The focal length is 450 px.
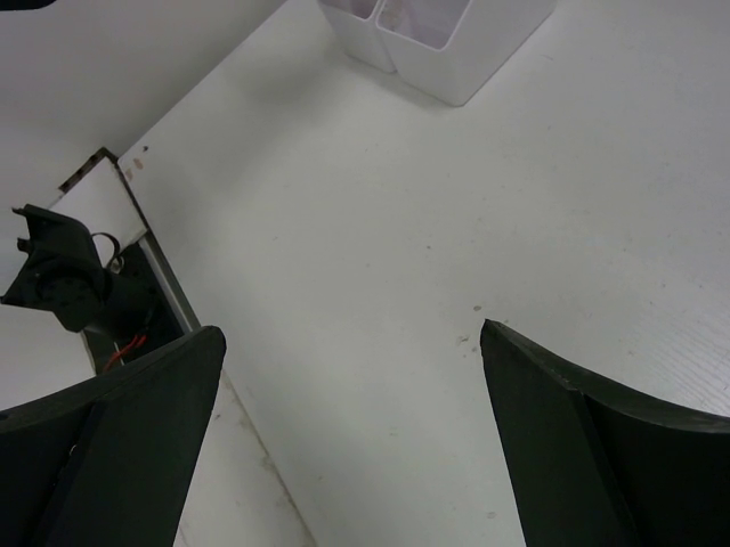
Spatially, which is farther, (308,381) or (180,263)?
(180,263)

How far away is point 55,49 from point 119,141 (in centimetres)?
14.0

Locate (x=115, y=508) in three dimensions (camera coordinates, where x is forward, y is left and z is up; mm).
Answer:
(86, 49, -45)

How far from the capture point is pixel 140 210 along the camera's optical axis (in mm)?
578

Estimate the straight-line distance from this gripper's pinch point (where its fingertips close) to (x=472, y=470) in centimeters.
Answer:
20.7

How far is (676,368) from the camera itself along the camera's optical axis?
11.09 inches

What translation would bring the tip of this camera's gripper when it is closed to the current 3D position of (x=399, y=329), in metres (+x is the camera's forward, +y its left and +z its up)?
(0.218, -0.032, -0.024)

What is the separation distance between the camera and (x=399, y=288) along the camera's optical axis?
0.381 m

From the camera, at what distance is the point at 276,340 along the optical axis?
16.17 inches

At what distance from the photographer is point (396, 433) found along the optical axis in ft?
1.099

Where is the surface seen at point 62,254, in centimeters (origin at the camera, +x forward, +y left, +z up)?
(36.8, 25.2, 1.8)

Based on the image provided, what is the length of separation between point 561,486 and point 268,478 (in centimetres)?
32.0

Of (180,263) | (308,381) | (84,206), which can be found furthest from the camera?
(84,206)

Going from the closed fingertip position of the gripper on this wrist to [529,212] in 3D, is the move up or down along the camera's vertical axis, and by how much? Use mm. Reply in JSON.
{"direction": "up", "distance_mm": 71}

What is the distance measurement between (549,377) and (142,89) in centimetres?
71.6

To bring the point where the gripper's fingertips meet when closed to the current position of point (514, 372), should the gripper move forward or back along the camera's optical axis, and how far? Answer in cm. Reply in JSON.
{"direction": "back", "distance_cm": 3.3}

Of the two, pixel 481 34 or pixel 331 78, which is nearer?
pixel 481 34

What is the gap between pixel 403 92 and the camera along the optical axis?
47.0 centimetres

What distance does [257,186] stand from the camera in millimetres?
502

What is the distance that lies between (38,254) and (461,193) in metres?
0.351

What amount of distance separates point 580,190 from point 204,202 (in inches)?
15.68

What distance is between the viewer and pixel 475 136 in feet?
1.355

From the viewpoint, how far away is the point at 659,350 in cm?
28.9

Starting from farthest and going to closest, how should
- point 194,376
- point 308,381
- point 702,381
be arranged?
1. point 308,381
2. point 702,381
3. point 194,376

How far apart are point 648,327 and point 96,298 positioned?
0.443 metres

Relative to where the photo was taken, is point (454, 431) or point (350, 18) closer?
point (454, 431)

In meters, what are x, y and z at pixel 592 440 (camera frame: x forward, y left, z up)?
(0.076, -0.038, -0.028)
